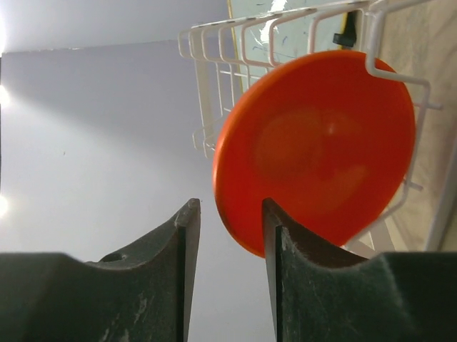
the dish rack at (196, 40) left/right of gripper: left
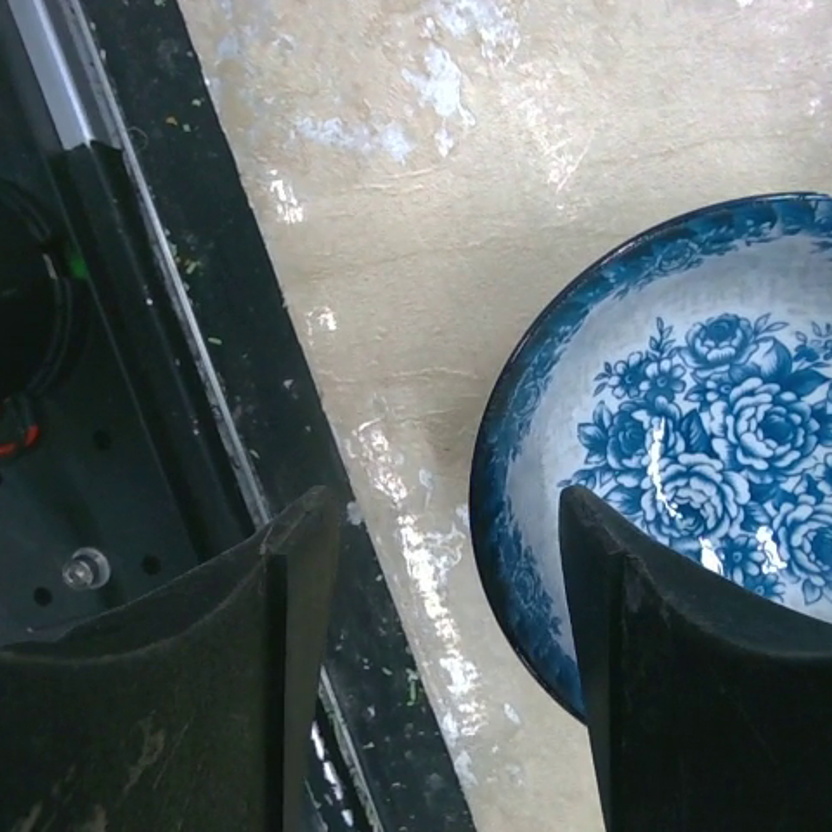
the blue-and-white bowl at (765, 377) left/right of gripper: right
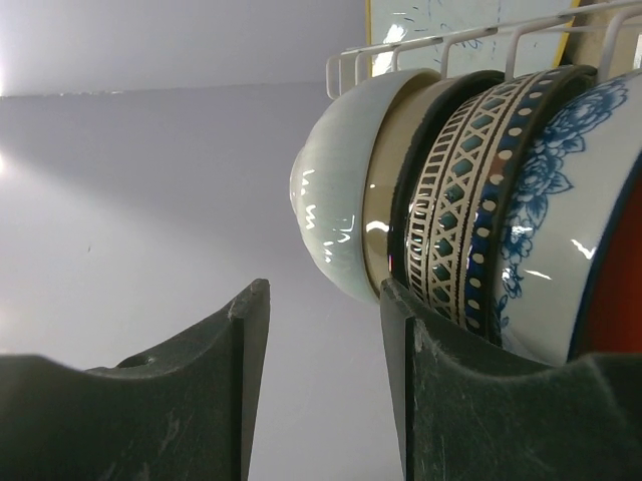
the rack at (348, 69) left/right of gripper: right
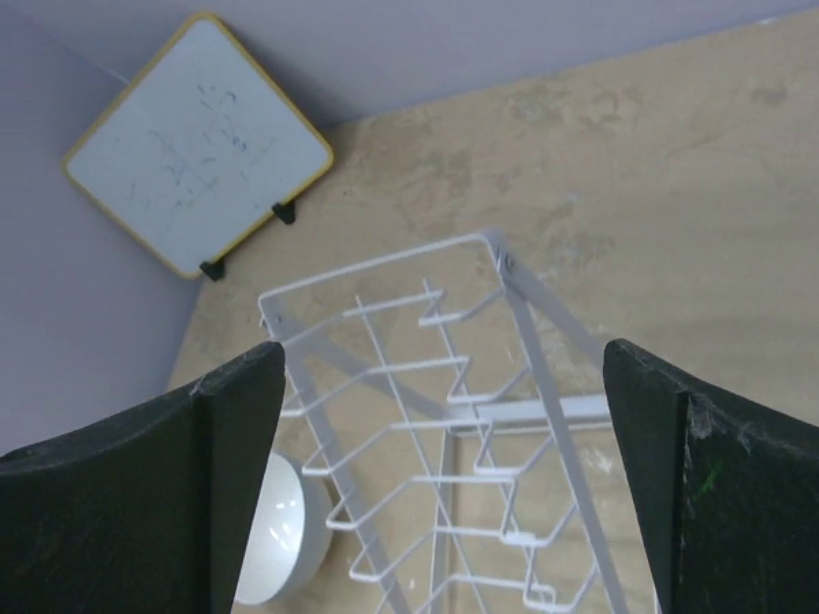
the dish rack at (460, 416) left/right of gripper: right
